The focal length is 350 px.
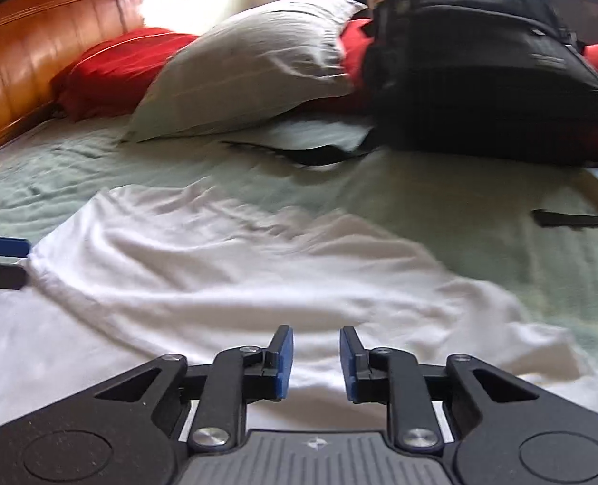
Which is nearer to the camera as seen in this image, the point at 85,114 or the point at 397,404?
the point at 397,404

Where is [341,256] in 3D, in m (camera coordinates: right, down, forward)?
(0.033, 0.011, 0.281)

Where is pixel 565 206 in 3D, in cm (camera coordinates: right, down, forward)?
(30.9, -4.5, 32.4)

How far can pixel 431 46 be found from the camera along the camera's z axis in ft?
1.108

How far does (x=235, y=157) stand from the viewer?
0.483m

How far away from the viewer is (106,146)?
622mm

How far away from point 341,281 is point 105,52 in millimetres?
1107

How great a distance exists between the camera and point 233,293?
256mm

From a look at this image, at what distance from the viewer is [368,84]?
43.1cm

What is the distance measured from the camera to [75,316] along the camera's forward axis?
24.8 cm

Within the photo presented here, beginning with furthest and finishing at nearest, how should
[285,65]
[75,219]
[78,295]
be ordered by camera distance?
[285,65] > [75,219] > [78,295]

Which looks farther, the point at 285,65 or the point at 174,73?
the point at 174,73

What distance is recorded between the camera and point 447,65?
0.320 metres

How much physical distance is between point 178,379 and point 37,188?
0.624 metres

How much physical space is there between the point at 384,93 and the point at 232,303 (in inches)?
11.61

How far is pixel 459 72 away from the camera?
1.051 feet

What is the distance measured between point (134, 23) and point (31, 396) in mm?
1690

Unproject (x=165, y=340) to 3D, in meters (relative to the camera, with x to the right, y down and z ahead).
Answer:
(-0.091, 0.066, 0.221)

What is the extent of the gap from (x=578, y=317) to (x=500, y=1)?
1.376 ft

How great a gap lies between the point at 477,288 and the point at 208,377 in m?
0.209

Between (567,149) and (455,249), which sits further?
(567,149)

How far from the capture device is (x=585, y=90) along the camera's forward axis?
10.69 inches

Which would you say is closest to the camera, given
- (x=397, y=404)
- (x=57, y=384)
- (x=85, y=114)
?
(x=397, y=404)
